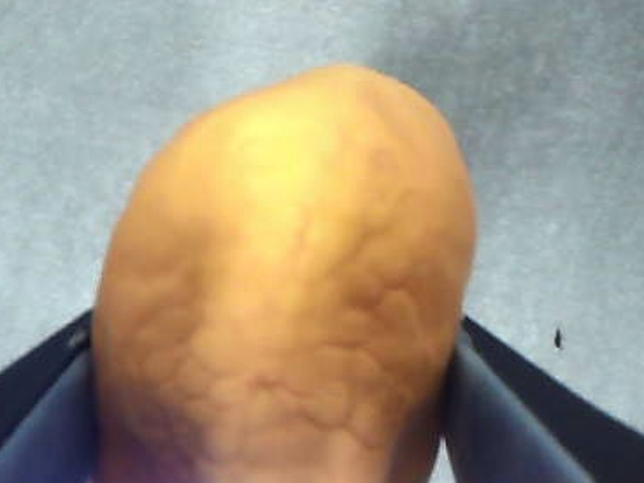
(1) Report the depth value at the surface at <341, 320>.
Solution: 96mm.
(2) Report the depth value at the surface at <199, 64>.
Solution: 253mm.
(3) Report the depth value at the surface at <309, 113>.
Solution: 104mm.
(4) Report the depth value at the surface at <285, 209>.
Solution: 96mm.
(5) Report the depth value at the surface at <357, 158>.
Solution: 100mm.
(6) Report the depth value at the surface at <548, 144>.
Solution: 249mm.
